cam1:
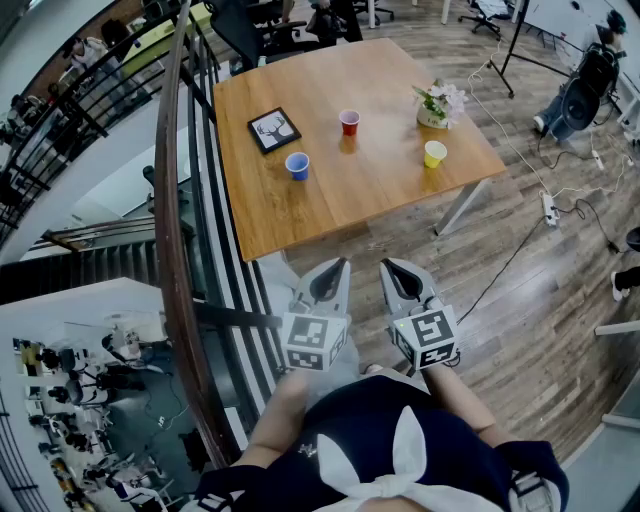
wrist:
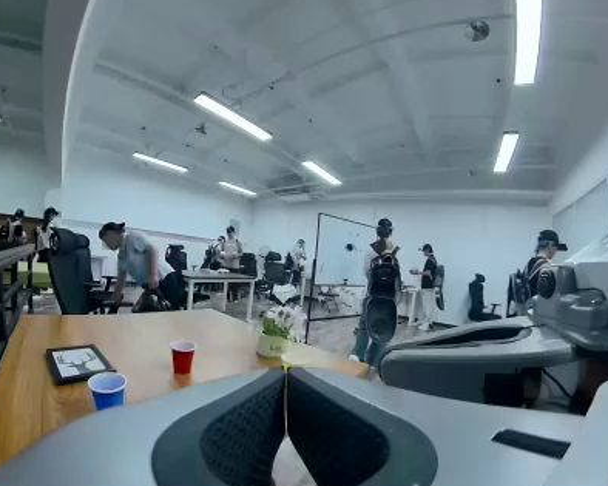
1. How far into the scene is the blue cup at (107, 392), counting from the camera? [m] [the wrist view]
0.29 m.
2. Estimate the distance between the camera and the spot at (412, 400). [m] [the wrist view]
The camera is 0.07 m from the spot at (412, 400).
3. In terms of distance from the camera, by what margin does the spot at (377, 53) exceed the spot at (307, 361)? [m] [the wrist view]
It's 1.79 m farther away.
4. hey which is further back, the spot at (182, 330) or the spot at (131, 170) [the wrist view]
Farther: the spot at (131, 170)
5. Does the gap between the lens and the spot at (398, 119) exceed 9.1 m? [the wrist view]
no
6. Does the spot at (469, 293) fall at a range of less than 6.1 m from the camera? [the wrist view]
yes
